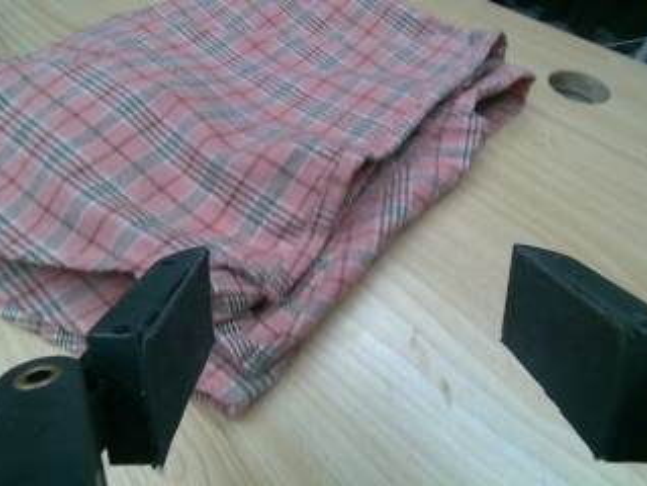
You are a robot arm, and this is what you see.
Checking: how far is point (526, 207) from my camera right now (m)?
0.266 m
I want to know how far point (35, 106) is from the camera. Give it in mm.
231 mm
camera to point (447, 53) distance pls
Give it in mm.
317 mm
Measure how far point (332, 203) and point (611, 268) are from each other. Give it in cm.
16.1 cm
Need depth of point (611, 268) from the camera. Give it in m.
0.244 m
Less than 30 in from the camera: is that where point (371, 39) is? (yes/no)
yes
